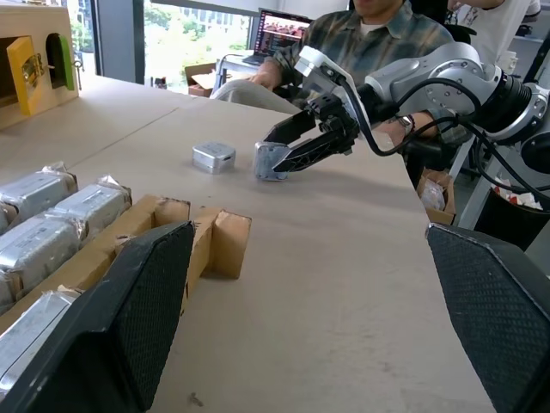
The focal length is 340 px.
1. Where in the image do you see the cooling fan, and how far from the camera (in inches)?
No cooling fan in view, so I can't say.
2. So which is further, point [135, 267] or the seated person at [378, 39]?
I'd go with the seated person at [378, 39].
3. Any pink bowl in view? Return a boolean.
false
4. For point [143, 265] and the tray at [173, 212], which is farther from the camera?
the tray at [173, 212]
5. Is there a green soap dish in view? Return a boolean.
false
